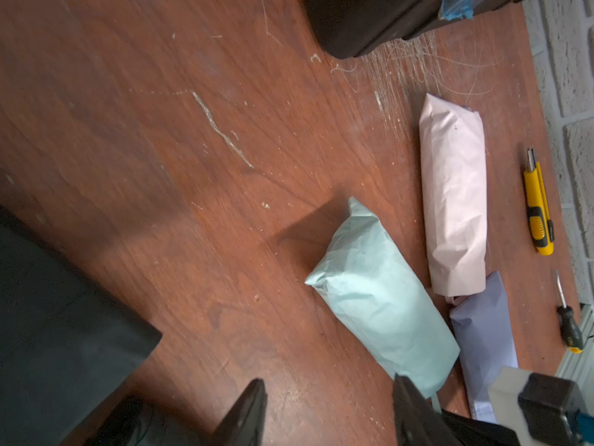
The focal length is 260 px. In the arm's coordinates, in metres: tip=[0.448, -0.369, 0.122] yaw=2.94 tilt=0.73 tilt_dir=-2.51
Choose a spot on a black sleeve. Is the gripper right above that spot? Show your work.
Black sleeve: at (47, 320)
Where the gripper would land: (259, 322)
Offset right in the picture: about -0.095 m
Offset up in the picture: about 0.019 m
Picture right, in the arm's axes = (cos(yaw), sin(yaw)) = (cos(2.94), sin(2.94)) = (-0.980, 0.200)
Picture up, in the arm's axes = (-sin(yaw), cos(yaw)) = (-0.200, -0.980)
Move = offset right * picture right + offset up * picture up = -0.095 * (-0.980, 0.200) + 0.019 * (-0.200, -0.980) = (0.089, -0.038) m
New position = tip + move = (0.448, -0.369) + (0.089, -0.038) = (0.537, -0.407) m
Distance to move = sqrt(0.089^2 + (-0.038)^2) = 0.097 m
Lined up (within 0.02 m)? 0.097 >= 0.02, so no
